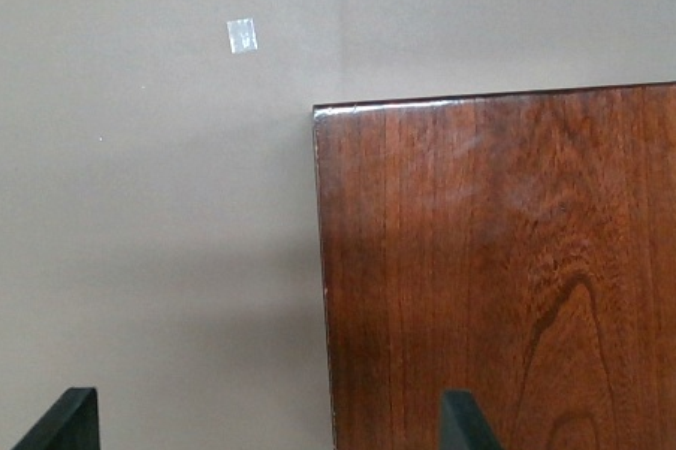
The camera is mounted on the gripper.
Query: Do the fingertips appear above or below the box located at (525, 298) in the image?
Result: The fingertips appear below the box located at (525, 298) in the image.
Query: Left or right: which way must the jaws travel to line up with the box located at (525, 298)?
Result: The lateral correction needed for the box is to the right.
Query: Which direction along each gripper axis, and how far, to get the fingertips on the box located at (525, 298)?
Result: Measured from the fingertips in the tool frame, the box located at (525, 298) lies 14.4 cm right, 2.4 cm down and 18.8 cm forward.
